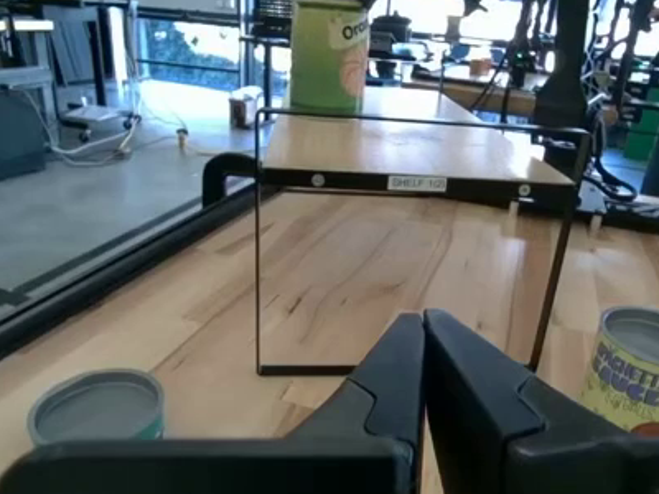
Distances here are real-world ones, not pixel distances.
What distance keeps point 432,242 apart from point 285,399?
0.30 m

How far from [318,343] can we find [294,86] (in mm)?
217

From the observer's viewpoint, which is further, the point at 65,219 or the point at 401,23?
the point at 401,23

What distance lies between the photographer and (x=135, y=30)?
14.204ft

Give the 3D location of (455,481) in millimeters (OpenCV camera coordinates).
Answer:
(19, 36, 80)

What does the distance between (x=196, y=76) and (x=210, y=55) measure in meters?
0.21

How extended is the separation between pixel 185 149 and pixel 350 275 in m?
3.76

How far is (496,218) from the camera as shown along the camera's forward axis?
0.68 meters

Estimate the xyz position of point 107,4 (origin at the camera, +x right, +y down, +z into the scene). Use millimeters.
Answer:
(-1582, -1746, 3922)

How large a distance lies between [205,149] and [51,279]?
6.443ft

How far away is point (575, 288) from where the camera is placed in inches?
20.12

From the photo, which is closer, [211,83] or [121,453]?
[121,453]

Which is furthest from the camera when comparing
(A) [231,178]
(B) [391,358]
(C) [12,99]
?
(C) [12,99]

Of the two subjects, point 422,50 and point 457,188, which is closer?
point 457,188

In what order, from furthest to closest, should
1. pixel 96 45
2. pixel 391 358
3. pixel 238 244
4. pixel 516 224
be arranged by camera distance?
pixel 96 45, pixel 516 224, pixel 238 244, pixel 391 358

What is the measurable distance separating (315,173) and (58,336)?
23.2cm

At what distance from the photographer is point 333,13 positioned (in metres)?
0.42

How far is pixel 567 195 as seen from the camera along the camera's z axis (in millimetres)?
327

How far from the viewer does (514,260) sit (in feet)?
1.84

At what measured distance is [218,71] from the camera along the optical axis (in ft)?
14.37

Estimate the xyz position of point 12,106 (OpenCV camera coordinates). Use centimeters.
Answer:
(-183.5, -81.9, 322.2)

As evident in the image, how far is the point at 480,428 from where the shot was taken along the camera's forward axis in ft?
0.22

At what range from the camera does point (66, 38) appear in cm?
383.7
